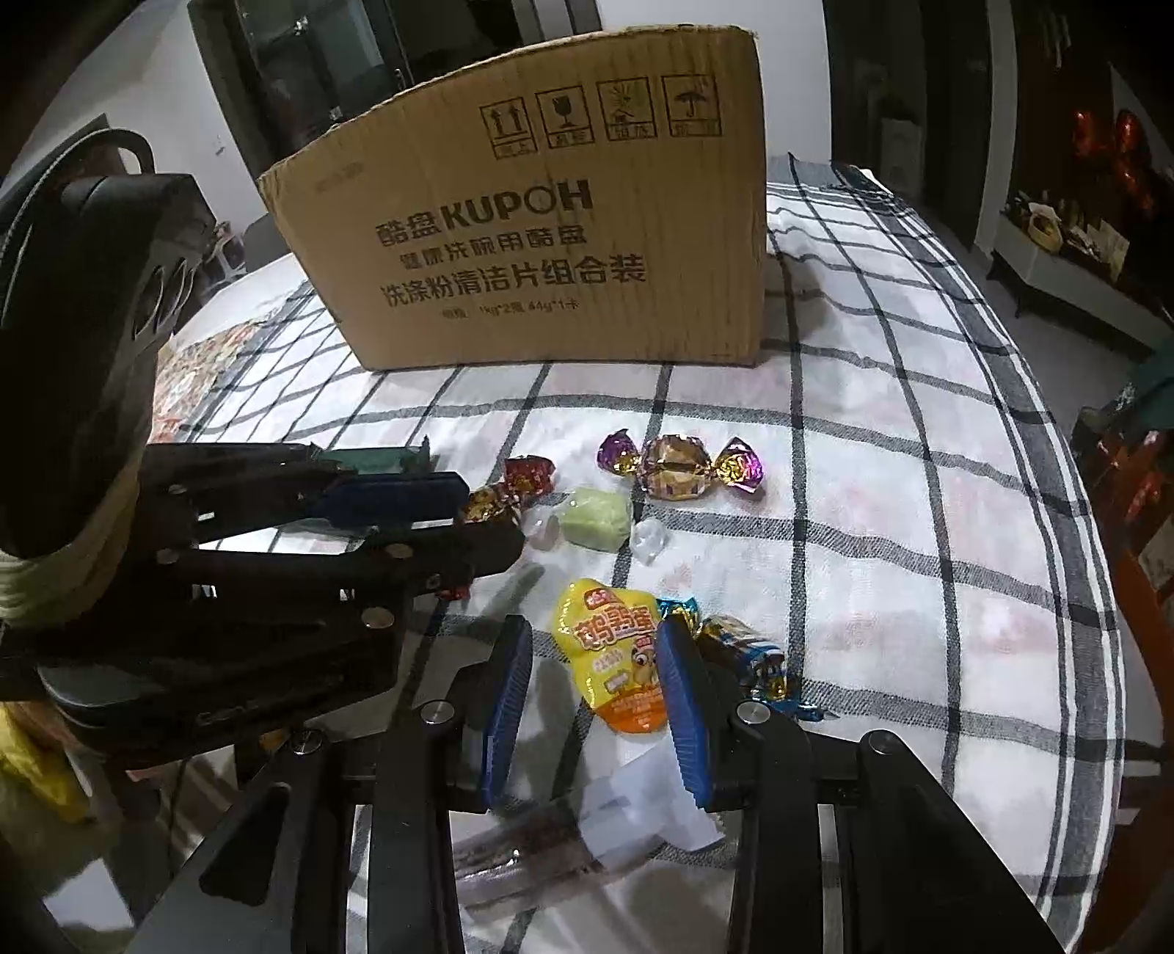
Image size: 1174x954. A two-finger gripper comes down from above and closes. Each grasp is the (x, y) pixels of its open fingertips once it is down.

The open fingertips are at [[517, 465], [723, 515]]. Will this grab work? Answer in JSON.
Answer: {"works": false, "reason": "slips"}

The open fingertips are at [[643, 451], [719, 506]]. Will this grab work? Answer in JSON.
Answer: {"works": false, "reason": "finger_hits_object"}

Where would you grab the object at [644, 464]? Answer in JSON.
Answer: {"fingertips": [[583, 445], [795, 498]]}

